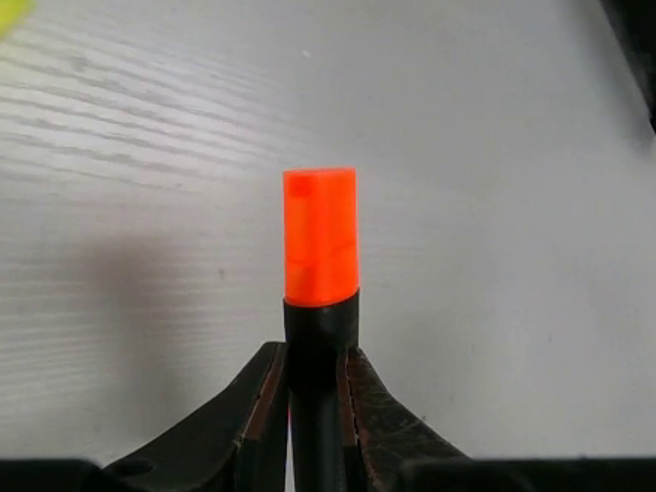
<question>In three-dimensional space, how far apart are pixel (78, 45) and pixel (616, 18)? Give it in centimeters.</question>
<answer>~39.6 cm</answer>
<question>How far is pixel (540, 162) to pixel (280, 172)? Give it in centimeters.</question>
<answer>Roughly 19.9 cm.</answer>
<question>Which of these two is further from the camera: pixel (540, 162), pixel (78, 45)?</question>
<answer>The more distant is pixel (540, 162).</answer>
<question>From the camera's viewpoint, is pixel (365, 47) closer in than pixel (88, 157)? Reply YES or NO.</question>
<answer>NO</answer>
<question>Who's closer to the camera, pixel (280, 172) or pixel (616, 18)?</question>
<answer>Pixel (280, 172) is closer to the camera.</answer>
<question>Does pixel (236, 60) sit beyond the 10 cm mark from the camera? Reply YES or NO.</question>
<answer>YES</answer>
